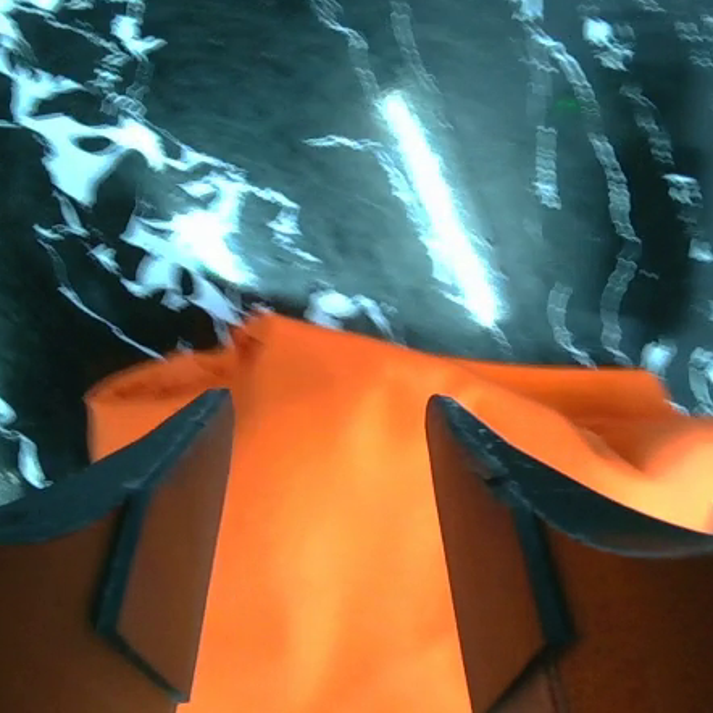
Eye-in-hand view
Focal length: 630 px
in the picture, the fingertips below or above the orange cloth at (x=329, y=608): above
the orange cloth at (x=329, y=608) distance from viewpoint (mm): 190
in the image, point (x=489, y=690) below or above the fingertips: below
